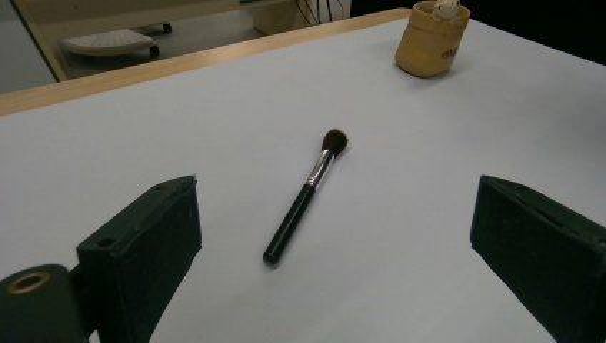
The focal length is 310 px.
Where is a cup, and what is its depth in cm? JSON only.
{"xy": [432, 40], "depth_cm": 39.2}
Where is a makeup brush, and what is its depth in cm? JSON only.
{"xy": [308, 195], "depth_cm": 25.2}
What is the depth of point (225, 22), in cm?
215.8
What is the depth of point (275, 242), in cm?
22.0
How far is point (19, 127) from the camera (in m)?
0.312
